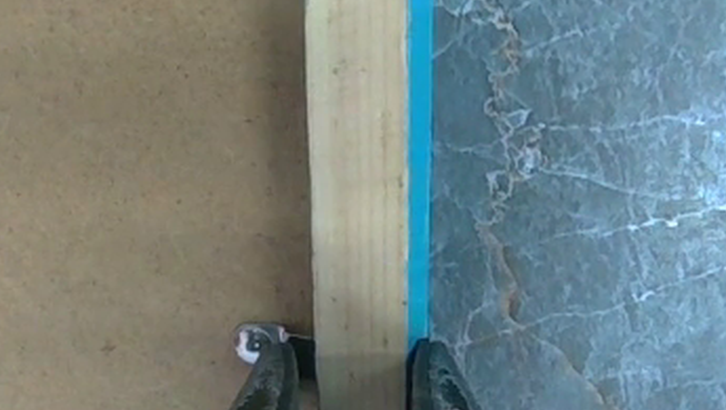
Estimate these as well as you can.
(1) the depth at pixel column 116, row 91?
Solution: 14.3 centimeters
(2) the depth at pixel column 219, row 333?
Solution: 15.2 centimeters
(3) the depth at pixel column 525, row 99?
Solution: 14.0 centimeters
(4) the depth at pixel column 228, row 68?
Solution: 14.1 centimeters
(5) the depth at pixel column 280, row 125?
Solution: 14.3 centimeters
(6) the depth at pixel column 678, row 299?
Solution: 14.4 centimeters
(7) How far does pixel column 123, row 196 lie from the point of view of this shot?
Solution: 14.7 centimeters
